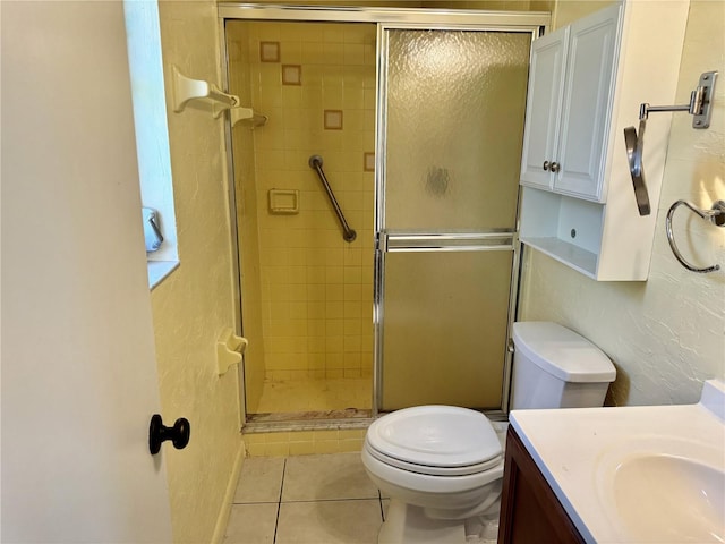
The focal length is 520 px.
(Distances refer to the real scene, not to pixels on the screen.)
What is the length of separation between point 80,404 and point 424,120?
1736 mm

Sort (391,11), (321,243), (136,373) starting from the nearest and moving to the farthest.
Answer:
(136,373) → (391,11) → (321,243)

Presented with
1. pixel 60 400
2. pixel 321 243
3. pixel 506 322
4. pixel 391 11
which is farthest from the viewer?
pixel 321 243

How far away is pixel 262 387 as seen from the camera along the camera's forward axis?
9.20ft

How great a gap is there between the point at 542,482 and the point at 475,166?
139cm

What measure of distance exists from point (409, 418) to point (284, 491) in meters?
0.69

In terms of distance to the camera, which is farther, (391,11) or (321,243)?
(321,243)

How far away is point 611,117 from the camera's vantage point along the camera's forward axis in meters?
1.32

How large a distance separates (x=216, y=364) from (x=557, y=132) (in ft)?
4.42

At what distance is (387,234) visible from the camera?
212 centimetres

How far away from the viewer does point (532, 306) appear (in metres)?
2.17

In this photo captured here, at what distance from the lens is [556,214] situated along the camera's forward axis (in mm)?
1965

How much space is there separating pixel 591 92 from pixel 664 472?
973 millimetres

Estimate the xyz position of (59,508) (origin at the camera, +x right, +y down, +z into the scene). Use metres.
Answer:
(-0.29, 0.23, 0.50)

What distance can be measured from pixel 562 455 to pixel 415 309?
1249 millimetres

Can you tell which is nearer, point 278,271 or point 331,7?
point 331,7

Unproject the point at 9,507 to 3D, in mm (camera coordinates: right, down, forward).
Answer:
(-291, 194, 427)

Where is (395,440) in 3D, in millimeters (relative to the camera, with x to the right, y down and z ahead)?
(108, 545, 1677)

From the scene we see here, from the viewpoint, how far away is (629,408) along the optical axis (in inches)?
45.9

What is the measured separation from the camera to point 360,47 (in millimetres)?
2600

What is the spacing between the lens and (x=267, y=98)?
103 inches

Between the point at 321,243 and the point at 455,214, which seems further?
the point at 321,243

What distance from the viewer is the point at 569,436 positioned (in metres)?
1.06
